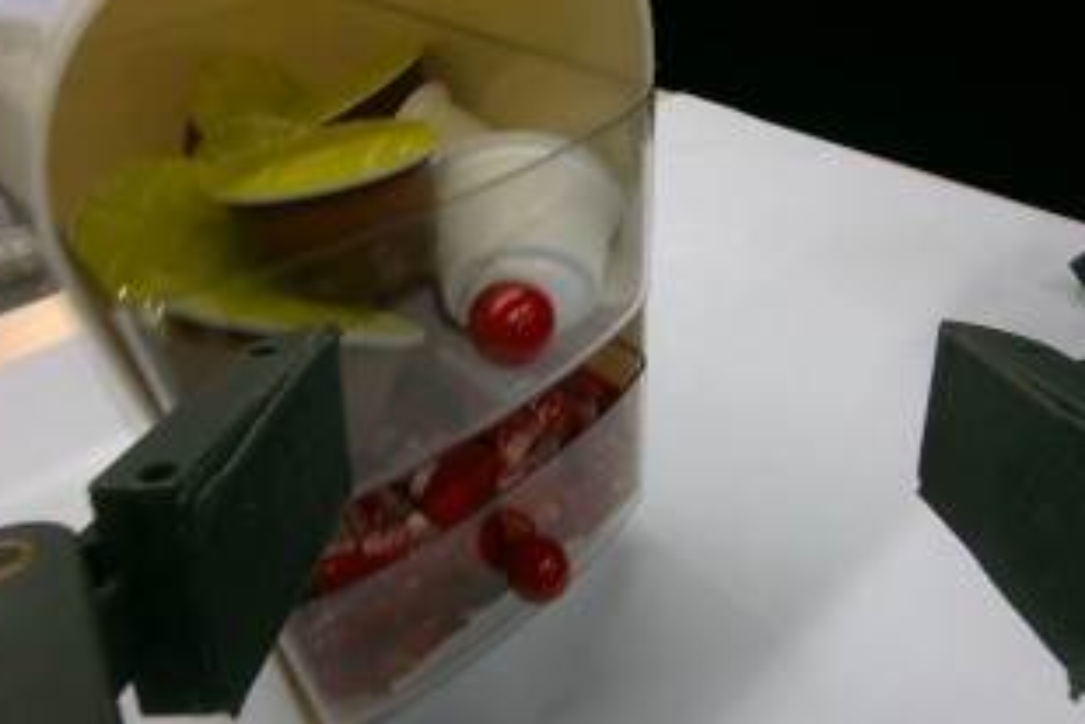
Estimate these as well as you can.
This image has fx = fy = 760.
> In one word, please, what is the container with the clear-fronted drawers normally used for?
Storage
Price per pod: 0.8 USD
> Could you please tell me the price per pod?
The price per pod is 0.8 USD.
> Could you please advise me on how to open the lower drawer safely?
Grip its knob gently and pull it straight out slowly while keeping the container steady.
> From this vantage point, how far off is the red knob at x=512, y=320? No need to be exact.
6 inches
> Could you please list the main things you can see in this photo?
There is a white container with clear-fronted drawers and red knobs, yellow-lidded pods, a white cup-like item, red wrapped items, dark gripper fingers and a white surface.
